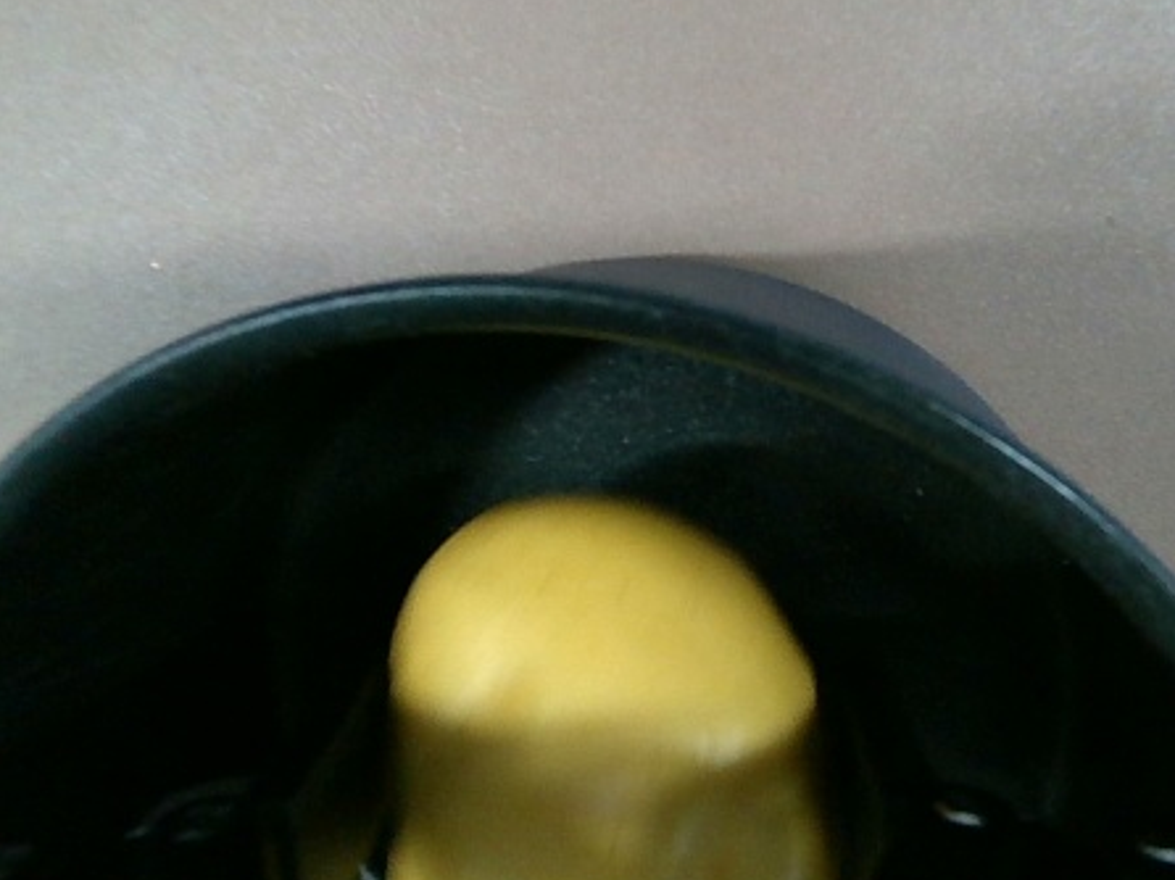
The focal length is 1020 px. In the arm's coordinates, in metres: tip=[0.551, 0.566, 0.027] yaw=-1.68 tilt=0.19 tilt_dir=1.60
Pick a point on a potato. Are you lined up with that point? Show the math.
Potato: at (601, 736)
Going straight down, the gripper lands at: (611, 702)
Offset right in the picture ≈ 0.008 m
Offset up in the picture ≈ 0.016 m, ignoring height (the point only appears below the landing spot because of the viewpoint)
Picture right, in the arm's axes = (cos(yaw), sin(yaw)) = (cos(-1.68), sin(-1.68)) = (-0.109, -0.994)
Picture up, in the arm's axes = (-sin(yaw), cos(yaw)) = (0.994, -0.109)
Move = offset right × picture right + offset up × picture up = 0.008 × (-0.109, -0.994) + 0.016 × (0.994, -0.109) = (0.015, -0.010) m
Goal = tip + move = (0.551, 0.566) + (0.015, -0.010) = (0.566, 0.556) m
Distance to move = √(0.015² + (-0.010)²) = 0.018 m
Lined up (within 0.02 m)? 0.018 < 0.02, so yes
